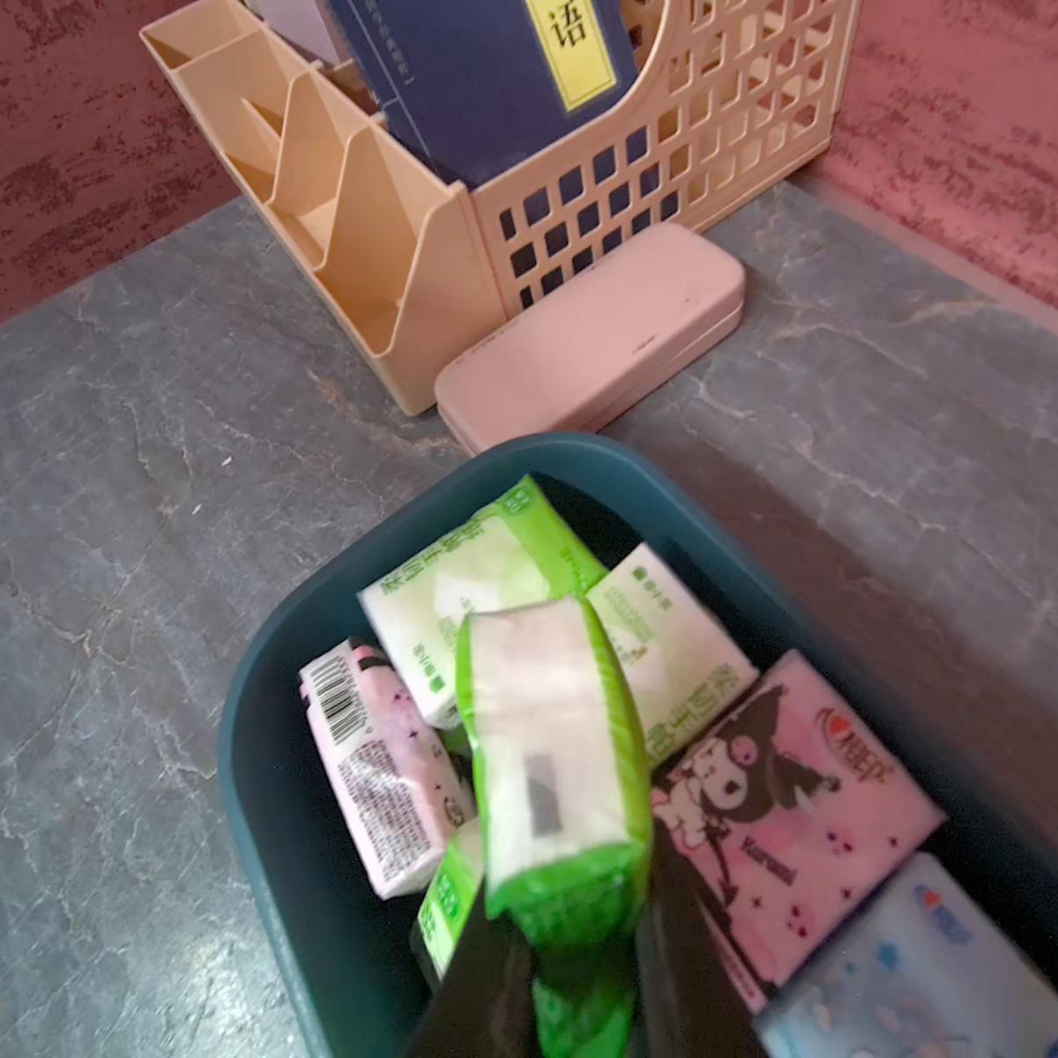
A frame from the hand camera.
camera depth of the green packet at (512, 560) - 8 in.
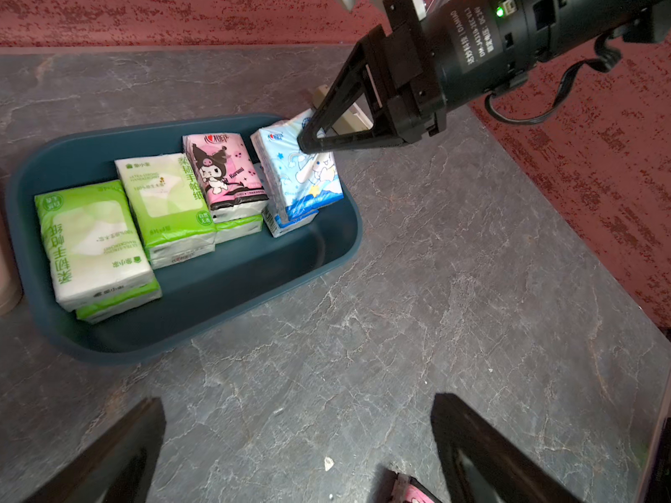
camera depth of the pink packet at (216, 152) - 10 in.
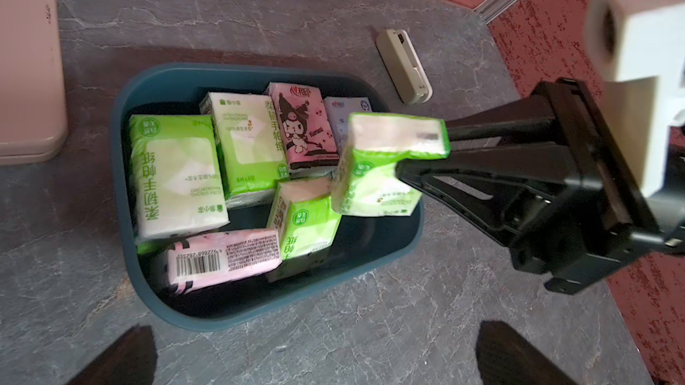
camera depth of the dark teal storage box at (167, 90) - 9 in.
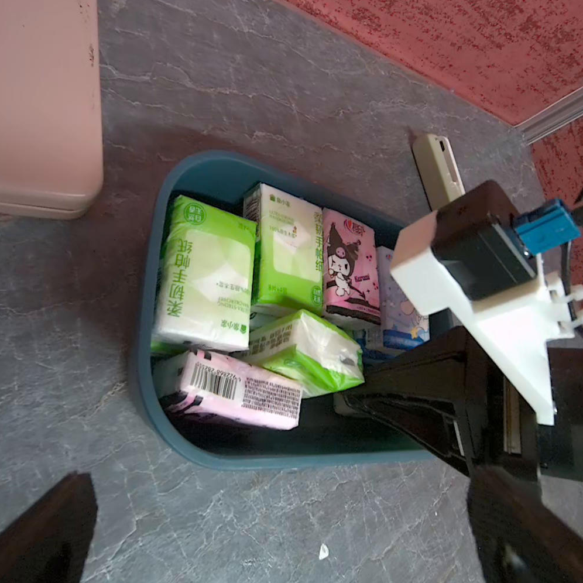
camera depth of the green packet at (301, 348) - 8 in.
